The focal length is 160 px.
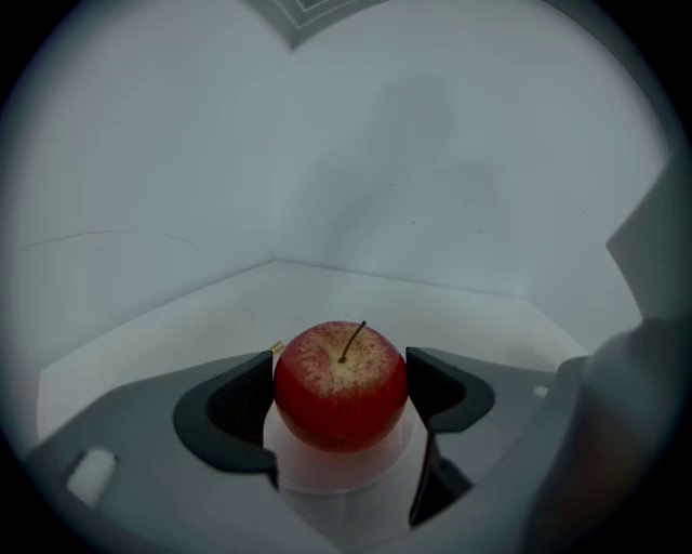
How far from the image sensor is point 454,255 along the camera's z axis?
38.0cm

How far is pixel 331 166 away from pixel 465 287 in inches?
19.49

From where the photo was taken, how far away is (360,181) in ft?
1.274

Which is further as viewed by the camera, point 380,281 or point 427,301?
point 380,281

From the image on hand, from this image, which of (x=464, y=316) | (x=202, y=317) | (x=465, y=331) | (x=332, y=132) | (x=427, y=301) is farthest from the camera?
(x=332, y=132)

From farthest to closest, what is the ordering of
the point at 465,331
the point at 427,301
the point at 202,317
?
1. the point at 427,301
2. the point at 465,331
3. the point at 202,317

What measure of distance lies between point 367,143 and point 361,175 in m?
0.091

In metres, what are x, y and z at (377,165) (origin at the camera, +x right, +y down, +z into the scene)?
(0.081, -0.281, 0.365)

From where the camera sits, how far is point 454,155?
307mm

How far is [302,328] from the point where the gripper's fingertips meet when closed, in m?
0.115

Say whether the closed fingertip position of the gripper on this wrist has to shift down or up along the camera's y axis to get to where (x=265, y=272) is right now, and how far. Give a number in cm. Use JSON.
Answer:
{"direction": "up", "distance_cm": 6.1}

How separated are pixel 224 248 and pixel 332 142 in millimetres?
396

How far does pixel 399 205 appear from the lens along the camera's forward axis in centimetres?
38.2

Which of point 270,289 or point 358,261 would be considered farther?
point 358,261

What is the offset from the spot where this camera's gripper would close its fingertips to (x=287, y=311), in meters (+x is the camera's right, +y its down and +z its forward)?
(-0.098, 0.001, 0.128)

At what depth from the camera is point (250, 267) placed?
43.2 cm

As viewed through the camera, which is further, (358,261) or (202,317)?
(358,261)

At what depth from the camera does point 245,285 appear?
1.018 feet

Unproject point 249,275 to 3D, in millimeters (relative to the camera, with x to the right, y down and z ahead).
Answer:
(-235, 0, 362)

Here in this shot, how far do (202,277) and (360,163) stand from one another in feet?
1.541

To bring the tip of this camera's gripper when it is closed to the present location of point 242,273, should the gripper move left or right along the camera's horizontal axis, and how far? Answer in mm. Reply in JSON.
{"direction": "left", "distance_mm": 272}

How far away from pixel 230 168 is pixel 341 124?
30.8 cm

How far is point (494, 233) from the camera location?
33.3cm

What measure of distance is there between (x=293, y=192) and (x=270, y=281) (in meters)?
0.280

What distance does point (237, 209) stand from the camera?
14.09 inches

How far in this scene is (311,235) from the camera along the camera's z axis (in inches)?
18.33

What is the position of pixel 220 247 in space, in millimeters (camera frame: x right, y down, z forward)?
(-301, -67, 331)
